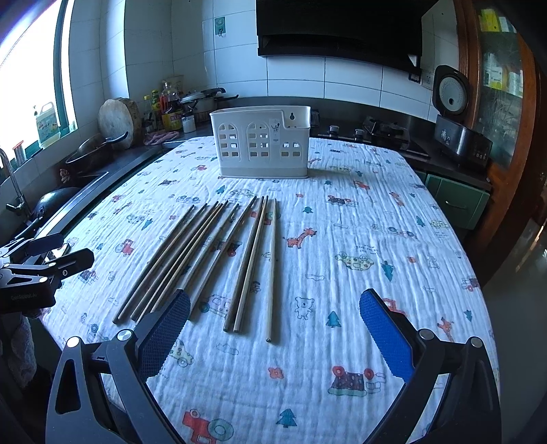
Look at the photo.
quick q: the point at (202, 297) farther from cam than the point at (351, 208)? No
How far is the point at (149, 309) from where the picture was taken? Depth: 0.197 meters.
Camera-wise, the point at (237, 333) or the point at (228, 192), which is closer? I'd say the point at (237, 333).
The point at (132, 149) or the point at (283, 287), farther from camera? The point at (132, 149) is further away.
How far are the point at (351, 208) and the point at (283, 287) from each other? Approximately 0.191 meters.
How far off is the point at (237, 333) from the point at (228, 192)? I get 0.271 meters.
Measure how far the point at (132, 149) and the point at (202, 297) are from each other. ~0.983 meters
